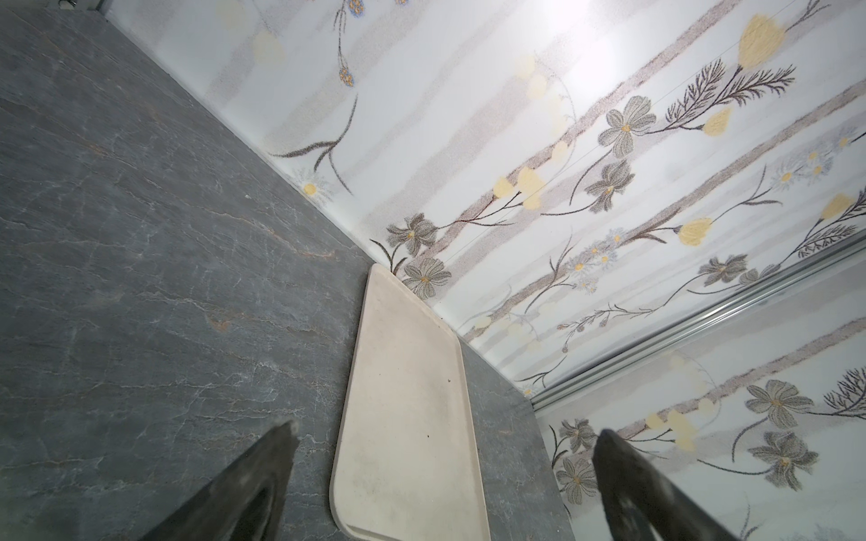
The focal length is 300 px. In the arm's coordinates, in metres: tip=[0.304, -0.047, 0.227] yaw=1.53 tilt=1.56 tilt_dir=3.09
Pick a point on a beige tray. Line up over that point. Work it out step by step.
Beige tray: at (407, 398)
Where the gripper would land: below the image
Offset right in the image ~ 0.188 m
Offset up in the image ~ 0.249 m
Image right, in the arm's axes = (cos(yaw), sin(yaw)) = (cos(1.53), sin(1.53)) = (0.041, 0.999)
Image up, in the arm's axes = (-sin(yaw), cos(yaw)) = (-0.999, 0.041)
Move = offset right * image right + offset up * image up = 0.188 * (0.041, 0.999) + 0.249 * (-0.999, 0.041) = (-0.241, 0.198) m
Goal = tip + move = (0.304, -0.047) + (-0.241, 0.198) = (0.063, 0.151) m
Distance to move = sqrt((-0.241)**2 + 0.198**2) = 0.312 m
Already lined up (within 0.02 m)? 0.312 >= 0.02, so no
